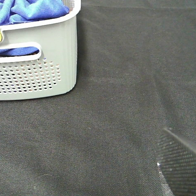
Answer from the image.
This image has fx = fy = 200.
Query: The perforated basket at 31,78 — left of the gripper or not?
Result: yep
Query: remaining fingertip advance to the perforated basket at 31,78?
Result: 10.5 in
